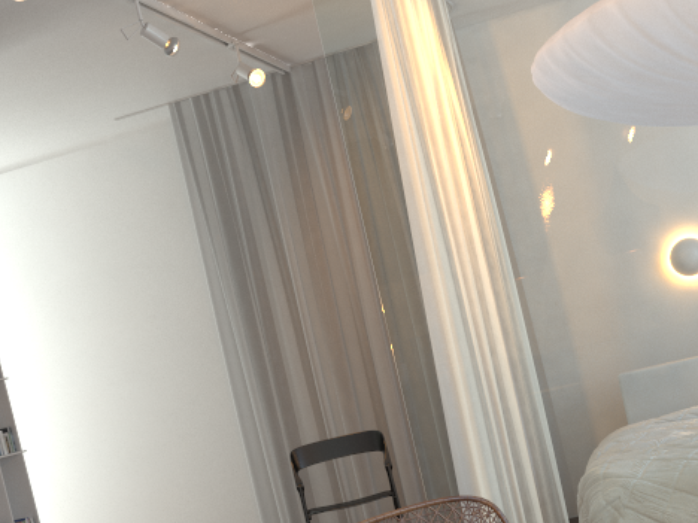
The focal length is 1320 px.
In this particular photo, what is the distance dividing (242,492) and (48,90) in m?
2.62

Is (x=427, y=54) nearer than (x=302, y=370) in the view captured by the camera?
Yes

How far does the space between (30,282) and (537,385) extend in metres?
4.89

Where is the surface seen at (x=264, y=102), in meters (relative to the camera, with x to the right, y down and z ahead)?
(-0.46, -0.87, 7.49)

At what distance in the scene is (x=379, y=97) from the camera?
13.9 feet

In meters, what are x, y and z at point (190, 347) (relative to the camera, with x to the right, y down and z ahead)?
(-0.95, 0.52, 7.96)

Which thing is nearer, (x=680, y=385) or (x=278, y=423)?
(x=680, y=385)

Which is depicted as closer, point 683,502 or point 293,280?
point 683,502

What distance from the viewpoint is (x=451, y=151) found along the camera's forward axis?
4173 mm

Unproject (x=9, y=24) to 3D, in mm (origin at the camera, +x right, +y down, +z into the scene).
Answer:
(-1386, -955, 5612)

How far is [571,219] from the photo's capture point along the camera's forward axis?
4.07m

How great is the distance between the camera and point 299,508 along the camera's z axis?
24.2ft

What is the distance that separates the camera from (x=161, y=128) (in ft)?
26.3

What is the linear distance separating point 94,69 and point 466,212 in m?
3.00

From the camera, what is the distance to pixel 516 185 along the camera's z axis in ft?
13.5

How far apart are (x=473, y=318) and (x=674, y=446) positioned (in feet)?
2.42

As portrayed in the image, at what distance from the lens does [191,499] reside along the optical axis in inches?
313

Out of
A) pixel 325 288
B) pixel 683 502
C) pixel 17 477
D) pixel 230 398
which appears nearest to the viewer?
pixel 683 502

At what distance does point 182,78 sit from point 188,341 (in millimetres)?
1646

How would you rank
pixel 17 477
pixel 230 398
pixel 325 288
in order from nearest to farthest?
1. pixel 17 477
2. pixel 325 288
3. pixel 230 398

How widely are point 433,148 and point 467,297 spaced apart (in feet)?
1.56

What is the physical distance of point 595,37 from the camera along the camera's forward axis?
246cm

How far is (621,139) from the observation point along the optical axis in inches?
159
